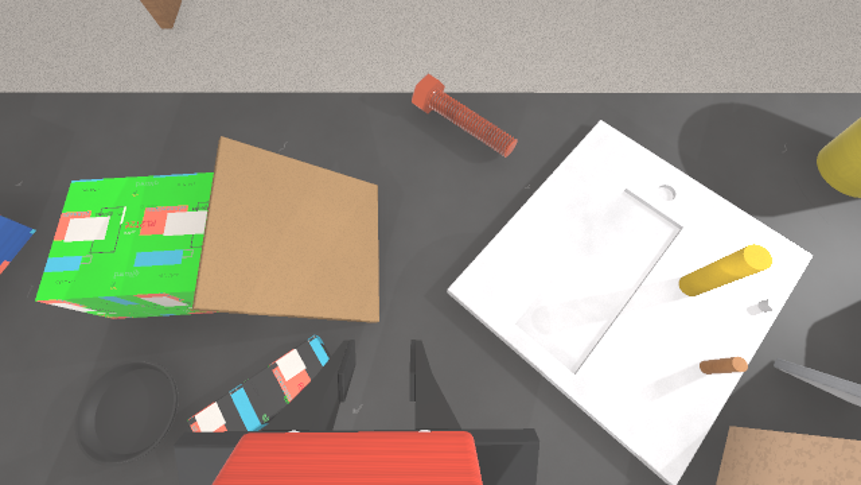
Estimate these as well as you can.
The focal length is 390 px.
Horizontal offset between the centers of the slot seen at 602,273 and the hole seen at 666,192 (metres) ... 0.081 metres
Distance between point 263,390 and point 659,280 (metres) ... 0.260 metres
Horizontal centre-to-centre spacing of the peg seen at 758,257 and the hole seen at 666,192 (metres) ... 0.069 metres
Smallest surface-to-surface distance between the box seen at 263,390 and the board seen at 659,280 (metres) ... 0.086 metres
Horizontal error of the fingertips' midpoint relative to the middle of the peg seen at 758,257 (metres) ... 0.196 metres
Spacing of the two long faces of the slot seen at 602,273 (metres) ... 0.046 metres
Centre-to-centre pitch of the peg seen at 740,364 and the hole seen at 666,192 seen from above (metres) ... 0.119 metres
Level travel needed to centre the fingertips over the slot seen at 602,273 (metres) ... 0.146 metres
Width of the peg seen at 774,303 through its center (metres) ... 0.008 metres
